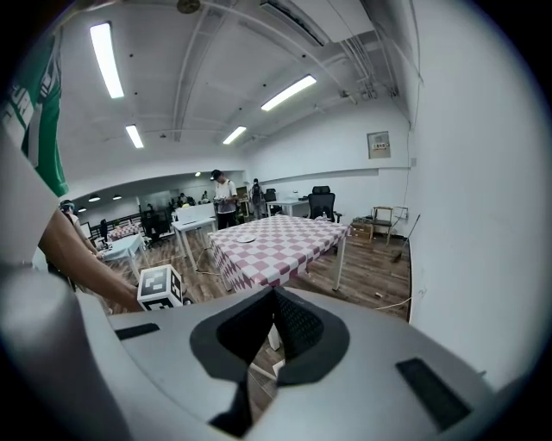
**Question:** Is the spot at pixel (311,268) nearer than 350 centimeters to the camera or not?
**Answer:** Yes.

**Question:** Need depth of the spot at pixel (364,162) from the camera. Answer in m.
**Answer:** 2.293 meters.

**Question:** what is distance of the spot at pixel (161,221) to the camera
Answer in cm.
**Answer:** 366.6 centimeters.

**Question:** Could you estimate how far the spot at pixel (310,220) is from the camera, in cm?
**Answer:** 139.7 centimeters.

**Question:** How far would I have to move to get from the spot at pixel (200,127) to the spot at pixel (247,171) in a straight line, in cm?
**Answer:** 254.1 centimeters.

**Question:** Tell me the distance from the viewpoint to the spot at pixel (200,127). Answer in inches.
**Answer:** 125.0 inches.

